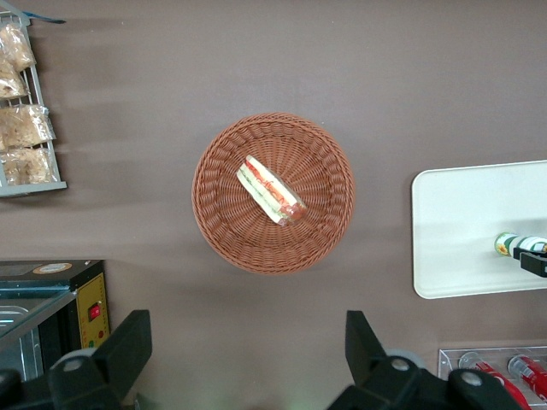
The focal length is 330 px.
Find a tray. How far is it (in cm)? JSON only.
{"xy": [461, 223], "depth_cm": 63.3}
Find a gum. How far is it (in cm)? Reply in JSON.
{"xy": [510, 244], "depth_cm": 60.9}
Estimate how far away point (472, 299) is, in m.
0.660
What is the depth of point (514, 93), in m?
0.601
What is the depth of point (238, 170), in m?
0.595
